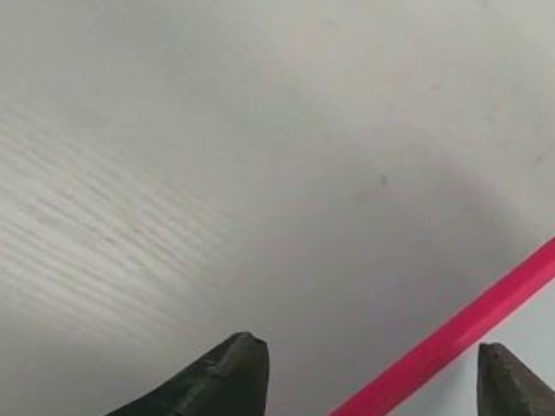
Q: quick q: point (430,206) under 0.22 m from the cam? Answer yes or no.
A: No.
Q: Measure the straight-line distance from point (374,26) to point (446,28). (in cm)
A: 4.0 cm.
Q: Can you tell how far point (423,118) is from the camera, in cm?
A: 35.6 cm.
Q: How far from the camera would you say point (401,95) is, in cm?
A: 35.3 cm.
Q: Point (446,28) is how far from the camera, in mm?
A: 365 mm.
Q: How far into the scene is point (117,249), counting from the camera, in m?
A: 0.306 m.
